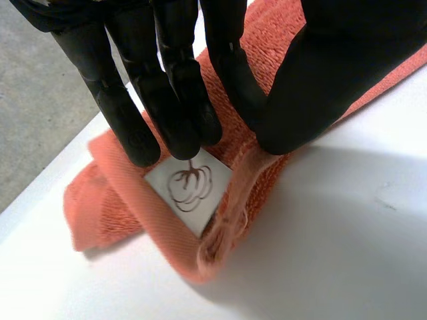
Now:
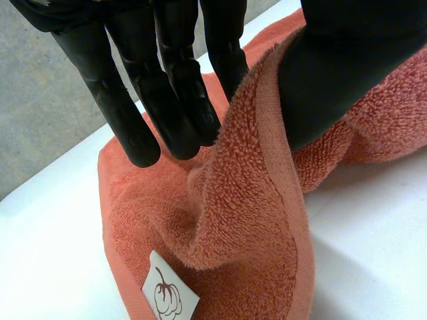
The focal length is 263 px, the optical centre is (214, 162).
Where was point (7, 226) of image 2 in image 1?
out of view
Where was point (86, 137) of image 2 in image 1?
[0, 213]
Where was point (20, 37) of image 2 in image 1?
out of view
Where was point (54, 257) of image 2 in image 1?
out of view
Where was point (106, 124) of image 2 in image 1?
[25, 189]
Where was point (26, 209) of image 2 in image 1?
out of view
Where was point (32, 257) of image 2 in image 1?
out of view
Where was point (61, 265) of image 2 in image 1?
out of view
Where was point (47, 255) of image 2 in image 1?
out of view
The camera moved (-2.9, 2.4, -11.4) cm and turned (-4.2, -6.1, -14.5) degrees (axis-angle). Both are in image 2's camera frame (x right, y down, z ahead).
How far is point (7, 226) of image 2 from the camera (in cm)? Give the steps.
In image 1: out of view, so can't triangulate
Depth by eye ≈ 41.5 cm
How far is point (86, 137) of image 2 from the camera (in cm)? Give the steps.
In image 1: (0, 213)
Lens distortion: small
Without the rotation = (0, 213) rotated by (4.2, 6.1, 14.5) degrees = (40, 143)
Shift in x = 40 - 86 = -46 px
Pixels from centre = 40 - 214 = -174 px
Depth = (focal length · move right - pixels from centre · move ahead) / shift = (263 · (-2.9) - (-174) · (-11.4)) / (-46) = (-762.7 - 1983.6) / (-46) = -2746.3 / (-46) = 59.7 cm
